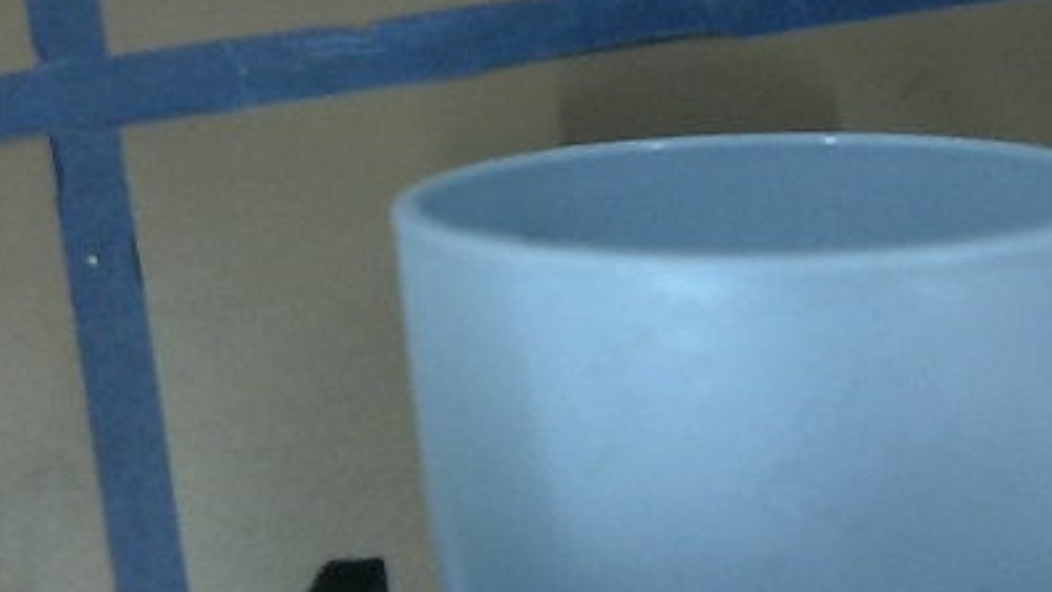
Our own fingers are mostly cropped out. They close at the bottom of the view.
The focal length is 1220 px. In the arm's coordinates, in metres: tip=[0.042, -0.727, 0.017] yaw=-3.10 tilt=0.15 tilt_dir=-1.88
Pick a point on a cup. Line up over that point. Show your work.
Cup: pixel (777, 453)
Spot straight below the gripper: (753, 581)
Error right in the picture ≈ -0.002 m
Error up in the picture ≈ 0.027 m
Picture right, in the arm's axes = (cos(yaw), sin(yaw)) = (cos(-3.10), sin(-3.10)) = (-0.999, -0.042)
Picture up, in the arm's axes = (-sin(yaw), cos(yaw)) = (0.042, -0.999)
Move = error right · picture right + error up · picture up = -0.002 · (-0.999, -0.042) + 0.027 · (0.042, -0.999) = (0.003, -0.027) m
New position = tip + move = (0.042, -0.727) + (0.003, -0.027) = (0.045, -0.754) m
Length of the move = √(0.003² + (-0.027)²) = 0.027 m
Lined up before moving (within 0.02 m)? 0.027 ≥ 0.02, so no
